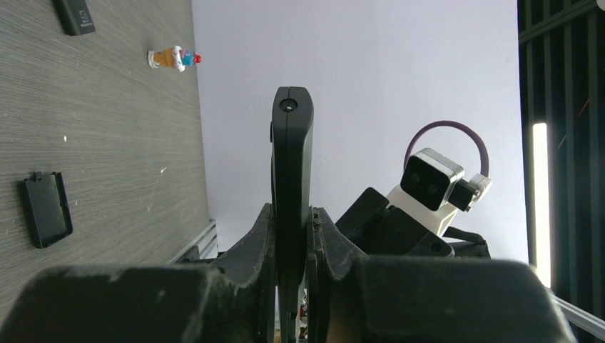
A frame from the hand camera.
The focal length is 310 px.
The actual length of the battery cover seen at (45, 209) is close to 6.1 cm.
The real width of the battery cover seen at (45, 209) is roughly 3.6 cm.
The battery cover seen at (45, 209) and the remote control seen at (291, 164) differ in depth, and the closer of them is the remote control.
